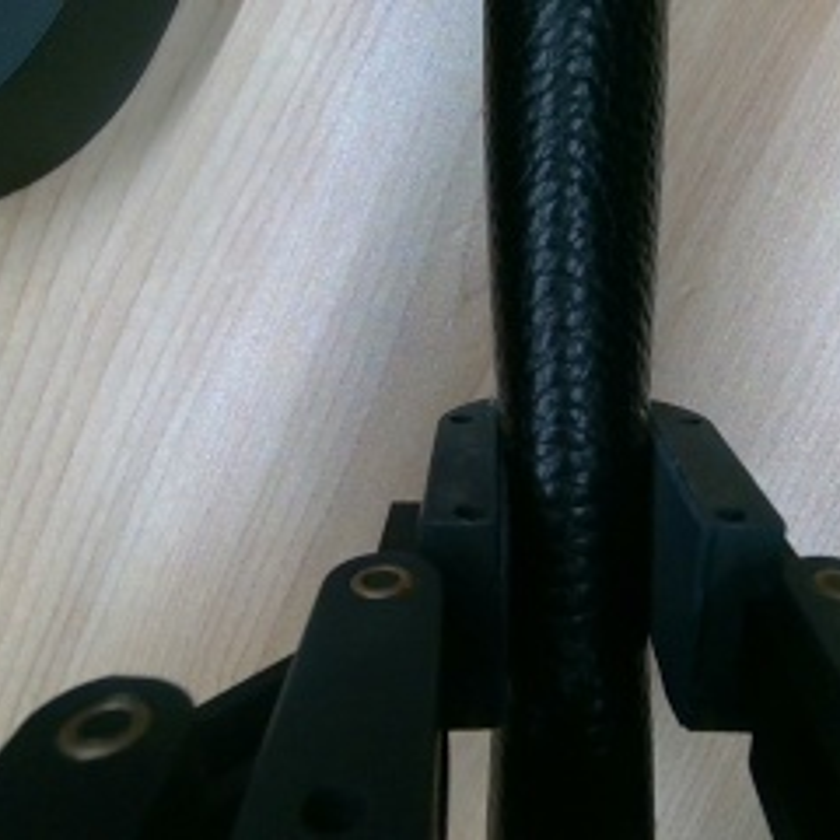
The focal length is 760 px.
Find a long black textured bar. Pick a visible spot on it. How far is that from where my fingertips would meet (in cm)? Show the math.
Where the fingertips would meet: pixel (558, 471), depth ≈ 11.4 cm
Long black textured bar: pixel (572, 47), depth ≈ 8.7 cm
Ahead = object depth − fingertip depth = 8.7 − 11.4 = -2.7 cm
Right of the fingertips ≈ -0.1 cm
Down from the fingertips ≈ -5.0 cm
Straight-line distance = √(ahead² + right² + down²) = √((-2.7)² + (-0.1)² + (-5.0)²) = 5.7 cm
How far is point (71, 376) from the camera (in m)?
0.188
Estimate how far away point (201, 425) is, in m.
0.185
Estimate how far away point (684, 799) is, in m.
0.178
